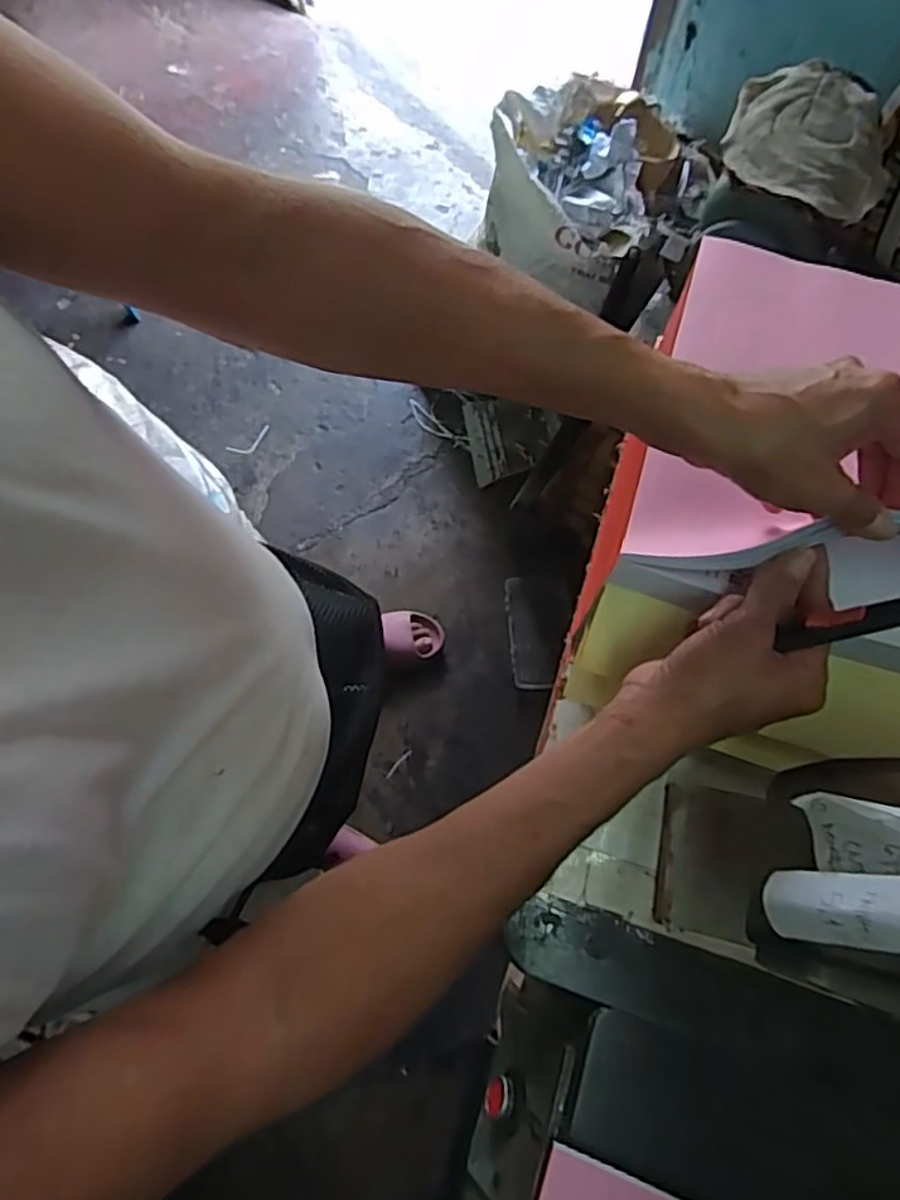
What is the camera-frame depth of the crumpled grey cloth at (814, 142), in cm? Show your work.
Opposite edges: (730, 118), (889, 181)
Physical span across the view ≈ 18.7 cm
Span in pixels = √((889 − 730)² + (181 − 118)²) = 171 px
Focal length ≈ 700 px
Distance from the camera = focal length × physical span / span in pixels = 700 × 18.7 / 171 = 76.5 cm
